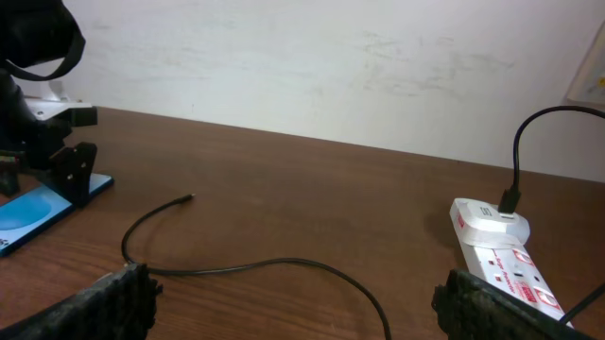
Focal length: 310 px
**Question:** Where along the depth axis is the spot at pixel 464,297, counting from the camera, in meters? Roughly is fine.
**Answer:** about 0.08 meters

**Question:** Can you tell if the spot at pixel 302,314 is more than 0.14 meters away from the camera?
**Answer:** yes

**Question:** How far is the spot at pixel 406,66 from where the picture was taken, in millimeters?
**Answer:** about 540 millimeters

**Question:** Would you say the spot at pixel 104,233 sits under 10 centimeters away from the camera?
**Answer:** no

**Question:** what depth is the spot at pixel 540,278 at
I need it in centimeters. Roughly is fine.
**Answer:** about 31 centimeters

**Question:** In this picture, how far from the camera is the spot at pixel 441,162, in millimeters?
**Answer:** about 583 millimeters

